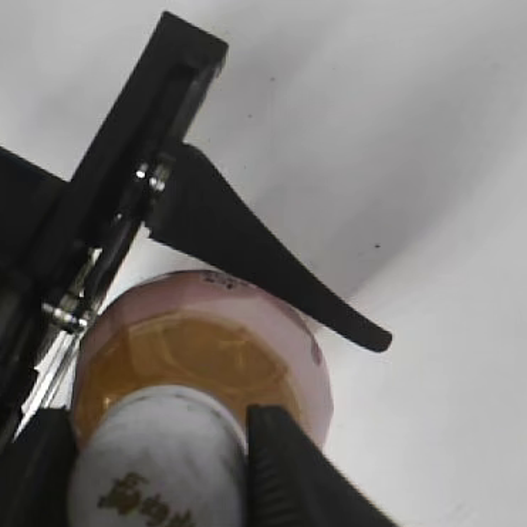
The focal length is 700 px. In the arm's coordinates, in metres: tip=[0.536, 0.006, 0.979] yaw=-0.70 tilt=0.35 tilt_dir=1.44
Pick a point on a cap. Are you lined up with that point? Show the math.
Cap: at (154, 495)
Spot straight below the gripper: (161, 461)
Offset right in the picture ≈ 0.001 m
Offset up in the picture ≈ -0.002 m
Picture right, in the arm's axes = (cos(yaw), sin(yaw)) = (cos(-0.70), sin(-0.70)) = (0.765, -0.644)
Picture up, in the arm's axes = (-sin(yaw), cos(yaw)) = (0.644, 0.765)
Move = offset right * picture right + offset up * picture up = 0.001 * (0.765, -0.644) + (-0.002) * (0.644, 0.765) = (-0.001, -0.002) m
Target = tip + move = (0.536, 0.006) + (-0.001, -0.002) = (0.535, 0.004) m
Length of the move = sqrt((-0.001)^2 + (-0.002)^2) = 0.002 m
Lined up (within 0.02 m)? 0.002 < 0.02, so yes
